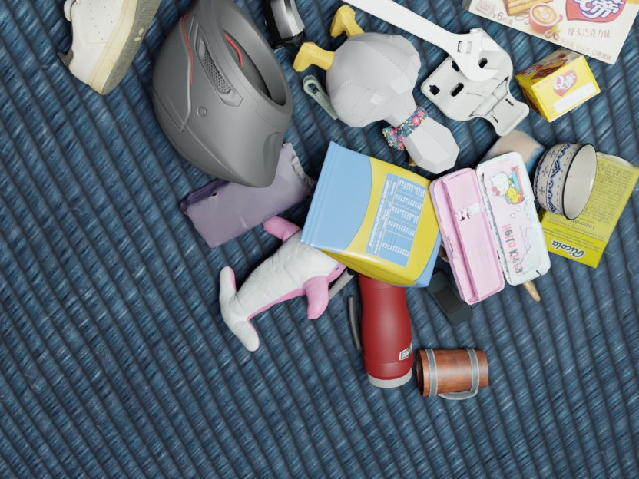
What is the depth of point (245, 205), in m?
1.055
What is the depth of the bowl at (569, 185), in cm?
104.3
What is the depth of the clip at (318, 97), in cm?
104.9
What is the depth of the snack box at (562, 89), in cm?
102.2
